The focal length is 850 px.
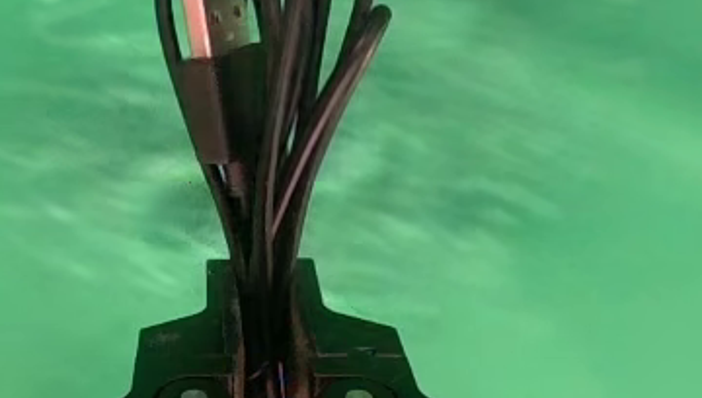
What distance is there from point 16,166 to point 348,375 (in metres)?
0.132

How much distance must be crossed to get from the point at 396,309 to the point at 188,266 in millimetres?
59

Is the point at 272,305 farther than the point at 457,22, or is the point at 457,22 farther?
the point at 457,22

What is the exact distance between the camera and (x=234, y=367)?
0.395ft

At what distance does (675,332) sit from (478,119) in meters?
0.086

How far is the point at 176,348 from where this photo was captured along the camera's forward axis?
0.125 meters

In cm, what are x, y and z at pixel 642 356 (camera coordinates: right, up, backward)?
(8.2, -4.6, -25.6)

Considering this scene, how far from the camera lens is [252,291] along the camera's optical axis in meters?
0.141

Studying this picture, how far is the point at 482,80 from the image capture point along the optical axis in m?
0.234

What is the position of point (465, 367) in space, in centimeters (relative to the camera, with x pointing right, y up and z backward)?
(3.2, -4.8, -24.8)

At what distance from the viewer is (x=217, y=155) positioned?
0.453 feet

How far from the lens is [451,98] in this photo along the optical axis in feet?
0.766

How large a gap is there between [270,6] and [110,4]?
8.8cm

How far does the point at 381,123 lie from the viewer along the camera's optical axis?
0.231 m

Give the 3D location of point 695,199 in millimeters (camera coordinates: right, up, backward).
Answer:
(92, -1, -250)

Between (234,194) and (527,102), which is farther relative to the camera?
(527,102)

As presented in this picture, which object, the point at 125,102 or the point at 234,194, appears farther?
the point at 125,102

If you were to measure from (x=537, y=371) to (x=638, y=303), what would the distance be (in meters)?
0.034

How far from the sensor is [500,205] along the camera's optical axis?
0.794 ft

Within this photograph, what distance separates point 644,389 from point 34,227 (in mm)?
179

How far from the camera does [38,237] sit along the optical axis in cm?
21.7
